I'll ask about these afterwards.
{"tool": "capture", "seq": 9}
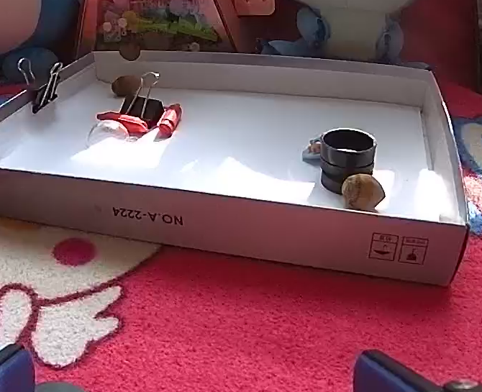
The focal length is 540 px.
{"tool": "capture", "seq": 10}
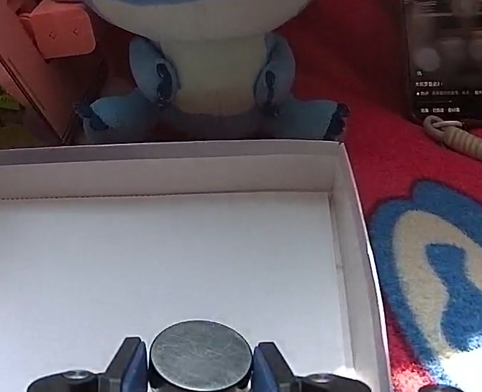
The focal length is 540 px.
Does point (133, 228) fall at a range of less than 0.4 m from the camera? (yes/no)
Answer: yes
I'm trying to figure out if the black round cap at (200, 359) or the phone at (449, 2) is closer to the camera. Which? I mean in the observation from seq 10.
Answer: black round cap
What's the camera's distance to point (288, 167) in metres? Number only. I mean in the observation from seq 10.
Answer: 0.281
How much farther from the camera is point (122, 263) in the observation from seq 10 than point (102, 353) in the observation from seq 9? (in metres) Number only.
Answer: 0.051
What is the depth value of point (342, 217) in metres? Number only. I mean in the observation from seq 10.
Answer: 0.262
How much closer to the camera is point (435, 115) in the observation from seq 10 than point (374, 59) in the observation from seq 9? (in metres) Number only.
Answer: 0.109
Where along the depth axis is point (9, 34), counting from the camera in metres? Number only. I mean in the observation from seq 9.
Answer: 0.491
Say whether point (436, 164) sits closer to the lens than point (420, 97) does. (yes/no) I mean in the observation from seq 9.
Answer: yes
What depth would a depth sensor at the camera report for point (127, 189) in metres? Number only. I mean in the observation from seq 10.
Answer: 0.289
